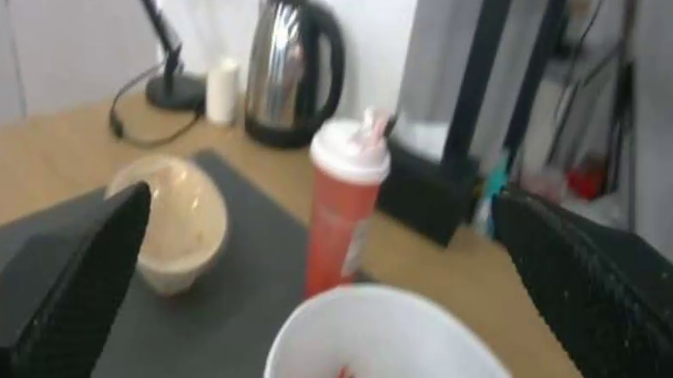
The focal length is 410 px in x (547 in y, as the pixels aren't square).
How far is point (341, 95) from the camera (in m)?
0.819
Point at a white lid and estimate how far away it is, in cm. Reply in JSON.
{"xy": [349, 147], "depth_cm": 43.8}
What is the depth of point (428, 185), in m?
0.674
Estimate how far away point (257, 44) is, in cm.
82.8
